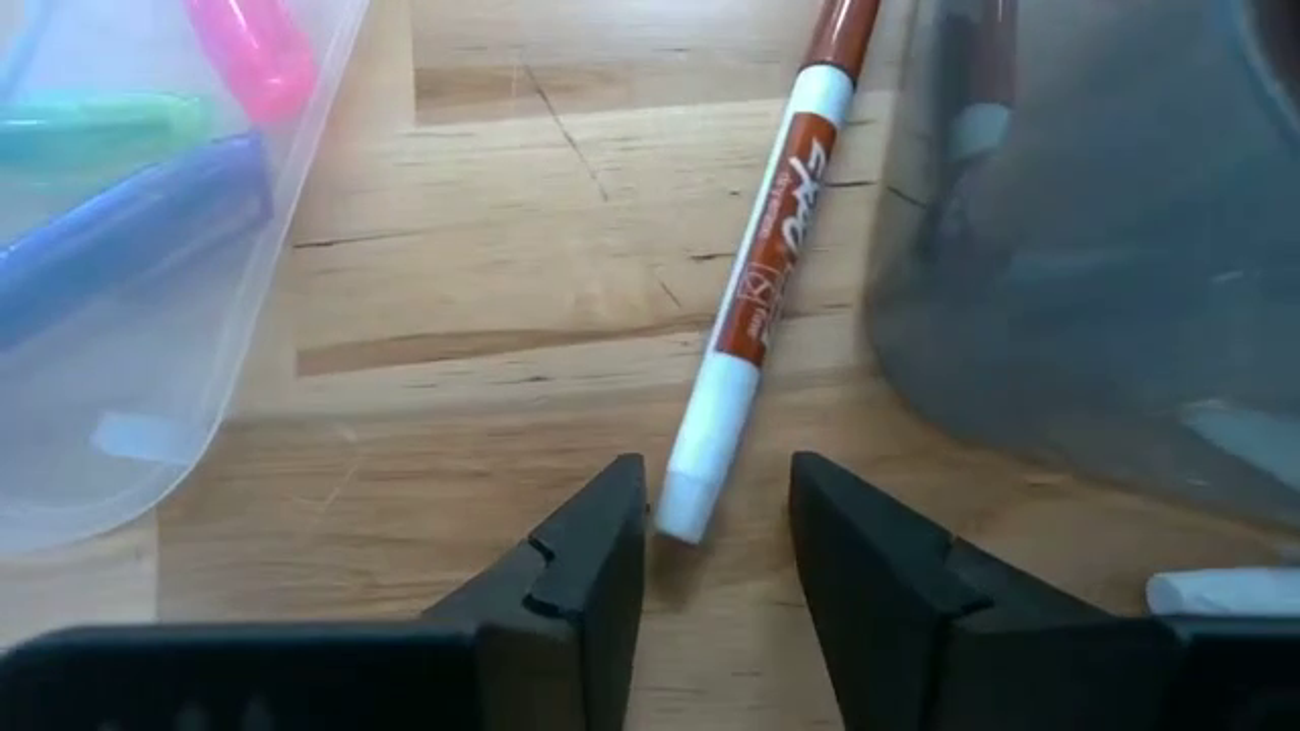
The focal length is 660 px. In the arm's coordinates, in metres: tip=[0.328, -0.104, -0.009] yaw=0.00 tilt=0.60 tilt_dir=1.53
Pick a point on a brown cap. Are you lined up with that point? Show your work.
Brown cap: at (841, 35)
Going straight down, the gripper lands at: (723, 478)
Offset right in the image ≈ 0.025 m
Offset up in the image ≈ 0.088 m
Image right, in the arm's axes = (cos(yaw), sin(yaw)) = (cos(0.00), sin(0.00)) = (1.000, 0.000)
Image up, in the arm's axes = (-sin(yaw), cos(yaw)) = (0.000, 1.000)
Move = offset right × image right + offset up × image up = 0.025 × (1.000, 0.000) + 0.088 × (0.000, 1.000) = (0.025, 0.088) m
Target = tip + move = (0.328, -0.104) + (0.025, 0.088) = (0.353, -0.016) m
Length of the move = √(0.025² + 0.088²) = 0.091 m
Lined up (within 0.02 m)? 0.091 ≥ 0.02, so no
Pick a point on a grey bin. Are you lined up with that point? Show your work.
Grey bin: at (1097, 244)
Going straight down, the gripper lands at: (723, 478)
Offset right in the image ≈ 0.075 m
Offset up in the image ≈ 0.046 m
Image right, in the arm's axes = (cos(yaw), sin(yaw)) = (cos(0.00), sin(0.00)) = (1.000, 0.000)
Image up, in the arm's axes = (-sin(yaw), cos(yaw)) = (0.000, 1.000)
Move = offset right × image right + offset up × image up = 0.075 × (1.000, 0.000) + 0.046 × (0.000, 1.000) = (0.075, 0.046) m
Target = tip + move = (0.328, -0.104) + (0.075, 0.046) = (0.403, -0.058) m
Length of the move = √(0.075² + 0.046²) = 0.088 m
Lined up (within 0.02 m)? 0.088 ≥ 0.02, so no
